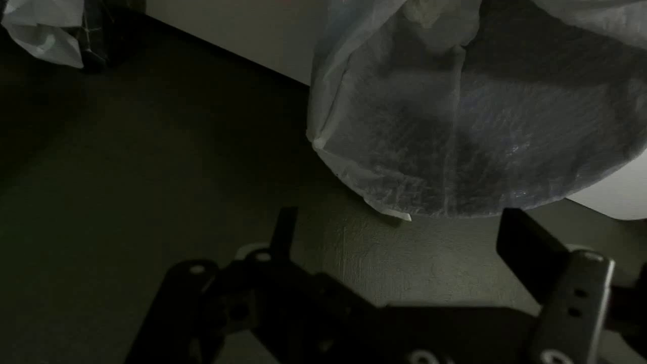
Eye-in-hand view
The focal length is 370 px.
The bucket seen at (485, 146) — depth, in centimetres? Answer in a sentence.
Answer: Relative to the camera, the bucket seen at (485, 146) sits at a depth of 42.6 centimetres.
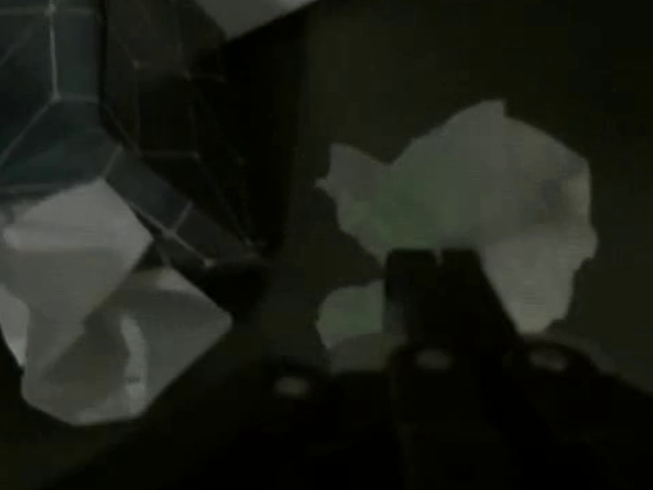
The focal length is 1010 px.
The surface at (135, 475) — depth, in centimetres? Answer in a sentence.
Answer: Relative to the camera, the surface at (135, 475) sits at a depth of 10.3 centimetres.
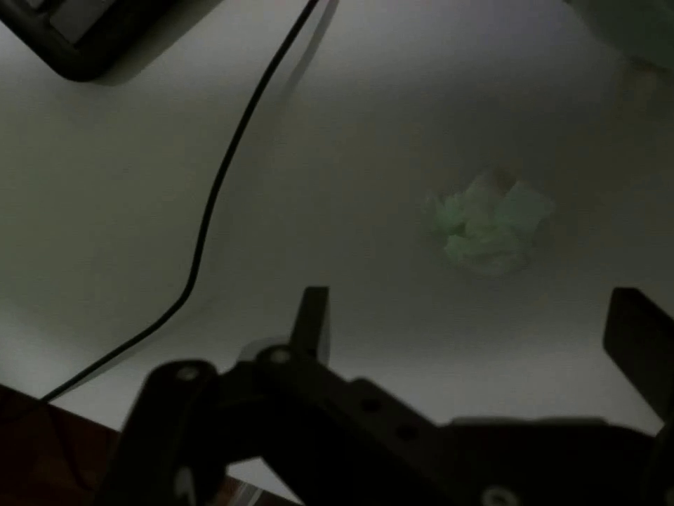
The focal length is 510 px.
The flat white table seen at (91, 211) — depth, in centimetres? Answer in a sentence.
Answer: Relative to the camera, the flat white table seen at (91, 211) sits at a depth of 26.6 centimetres.
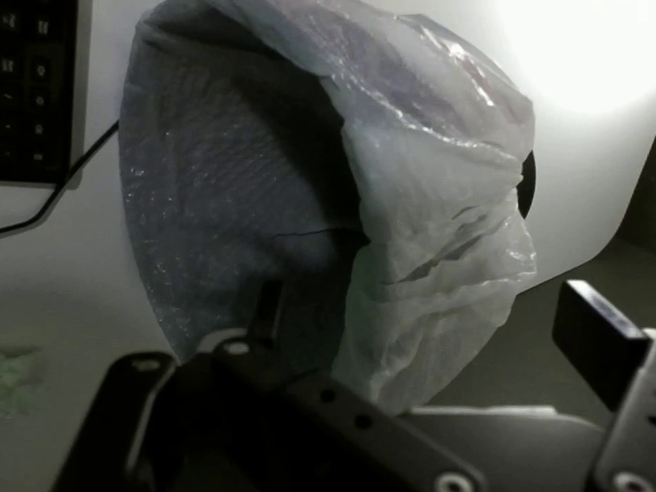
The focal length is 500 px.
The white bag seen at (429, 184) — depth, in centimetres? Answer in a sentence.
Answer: Relative to the camera, the white bag seen at (429, 184) sits at a depth of 22.4 centimetres.
